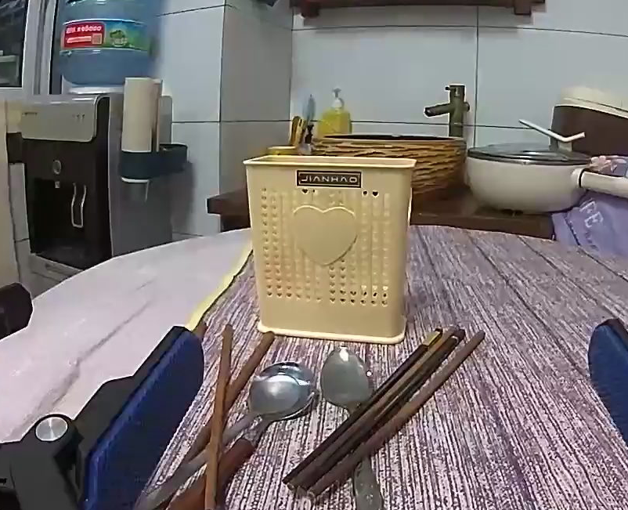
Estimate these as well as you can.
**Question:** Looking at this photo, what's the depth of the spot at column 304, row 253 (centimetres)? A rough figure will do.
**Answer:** 41 cm, roughly.

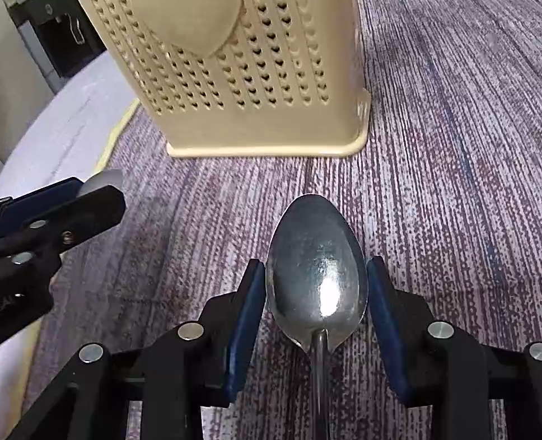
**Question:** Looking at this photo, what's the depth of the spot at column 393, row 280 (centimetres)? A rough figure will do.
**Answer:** 14 cm, roughly.

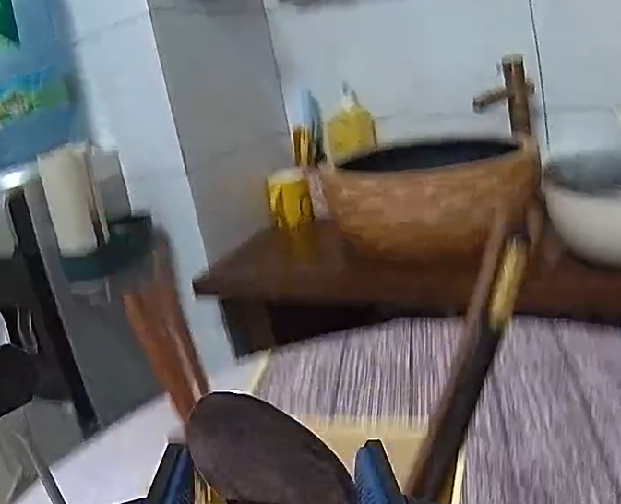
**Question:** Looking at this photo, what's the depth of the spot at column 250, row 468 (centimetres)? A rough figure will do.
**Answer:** 11 cm, roughly.

